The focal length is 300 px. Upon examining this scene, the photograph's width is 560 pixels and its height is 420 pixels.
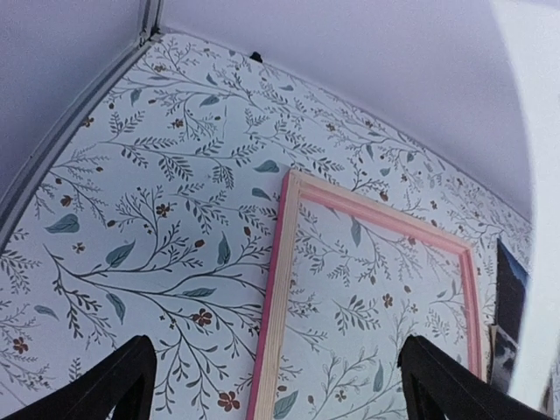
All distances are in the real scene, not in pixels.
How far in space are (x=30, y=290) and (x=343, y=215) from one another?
13.31 inches

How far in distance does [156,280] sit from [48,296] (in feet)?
0.32

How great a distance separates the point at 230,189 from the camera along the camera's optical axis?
0.31m

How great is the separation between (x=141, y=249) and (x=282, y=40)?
0.38 m

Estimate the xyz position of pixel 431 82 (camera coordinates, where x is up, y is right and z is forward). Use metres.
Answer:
(0.211, 0.266, 0.436)

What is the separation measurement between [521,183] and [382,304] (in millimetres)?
566

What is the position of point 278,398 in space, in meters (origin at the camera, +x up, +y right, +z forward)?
(-0.169, 0.001, 0.224)

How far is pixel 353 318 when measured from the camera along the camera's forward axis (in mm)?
291

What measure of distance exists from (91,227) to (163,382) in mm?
147

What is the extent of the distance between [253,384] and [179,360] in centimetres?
6.4

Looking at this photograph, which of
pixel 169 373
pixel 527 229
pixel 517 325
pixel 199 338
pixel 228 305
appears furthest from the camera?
pixel 527 229

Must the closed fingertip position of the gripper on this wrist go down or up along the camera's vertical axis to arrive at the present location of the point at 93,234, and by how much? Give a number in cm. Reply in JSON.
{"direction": "up", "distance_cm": 2.6}

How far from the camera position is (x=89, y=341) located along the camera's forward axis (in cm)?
18.9

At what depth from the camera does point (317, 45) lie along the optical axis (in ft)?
1.41

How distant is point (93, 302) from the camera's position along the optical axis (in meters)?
0.20

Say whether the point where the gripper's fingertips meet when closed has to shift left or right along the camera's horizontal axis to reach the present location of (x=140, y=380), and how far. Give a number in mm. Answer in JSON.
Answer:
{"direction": "left", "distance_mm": 46}

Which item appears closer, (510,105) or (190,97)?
(190,97)

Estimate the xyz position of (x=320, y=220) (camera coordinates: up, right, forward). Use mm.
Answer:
(-16, 49, 337)

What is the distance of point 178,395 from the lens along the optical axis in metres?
0.20

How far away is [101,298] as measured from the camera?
0.21 m

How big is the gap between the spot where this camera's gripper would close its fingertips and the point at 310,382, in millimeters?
187

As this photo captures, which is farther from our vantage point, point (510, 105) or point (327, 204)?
point (510, 105)

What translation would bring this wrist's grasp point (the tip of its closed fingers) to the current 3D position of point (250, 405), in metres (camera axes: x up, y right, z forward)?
(-0.112, -0.022, 0.113)

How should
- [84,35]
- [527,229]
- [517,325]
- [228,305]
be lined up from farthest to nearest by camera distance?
[527,229]
[517,325]
[84,35]
[228,305]

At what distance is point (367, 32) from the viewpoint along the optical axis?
1.294 feet

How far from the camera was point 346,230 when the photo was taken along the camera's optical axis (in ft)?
1.13

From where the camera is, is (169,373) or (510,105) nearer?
(169,373)
